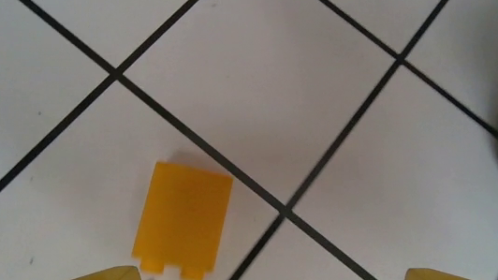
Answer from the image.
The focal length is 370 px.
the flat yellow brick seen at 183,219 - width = 3cm.
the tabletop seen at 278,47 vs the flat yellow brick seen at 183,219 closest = The flat yellow brick.
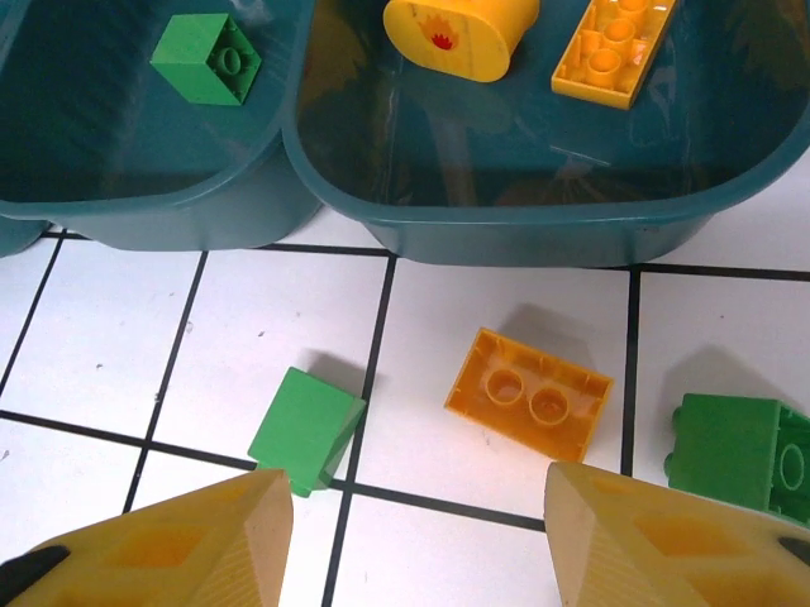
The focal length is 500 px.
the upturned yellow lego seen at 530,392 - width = 3cm.
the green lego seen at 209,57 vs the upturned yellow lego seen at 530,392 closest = The upturned yellow lego.
